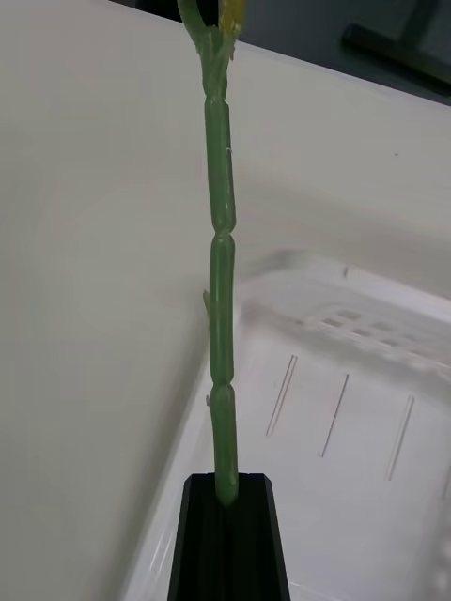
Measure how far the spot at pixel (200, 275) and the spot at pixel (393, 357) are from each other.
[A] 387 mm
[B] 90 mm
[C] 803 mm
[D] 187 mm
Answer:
D
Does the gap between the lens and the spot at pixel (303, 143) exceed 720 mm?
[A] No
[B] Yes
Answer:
A
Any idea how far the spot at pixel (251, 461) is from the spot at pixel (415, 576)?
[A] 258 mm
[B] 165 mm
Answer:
B
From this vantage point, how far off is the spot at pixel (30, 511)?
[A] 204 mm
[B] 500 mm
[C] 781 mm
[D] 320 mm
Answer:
D
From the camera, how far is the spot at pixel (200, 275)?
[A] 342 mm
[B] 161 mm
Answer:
A
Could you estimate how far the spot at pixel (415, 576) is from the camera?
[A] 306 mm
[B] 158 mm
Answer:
A
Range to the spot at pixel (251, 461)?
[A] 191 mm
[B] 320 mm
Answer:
B
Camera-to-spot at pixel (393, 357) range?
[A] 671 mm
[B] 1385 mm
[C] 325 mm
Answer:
C
